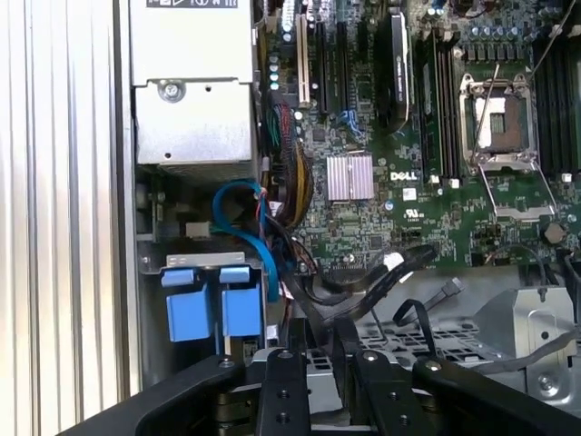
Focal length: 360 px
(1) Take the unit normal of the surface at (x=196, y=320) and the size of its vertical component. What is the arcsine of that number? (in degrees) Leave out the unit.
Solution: 85
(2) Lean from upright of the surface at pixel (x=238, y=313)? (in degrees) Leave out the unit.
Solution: 86
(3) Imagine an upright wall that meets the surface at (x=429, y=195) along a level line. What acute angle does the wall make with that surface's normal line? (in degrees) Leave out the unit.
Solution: 3
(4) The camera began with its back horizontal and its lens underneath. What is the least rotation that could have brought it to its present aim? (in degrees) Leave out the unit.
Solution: 3
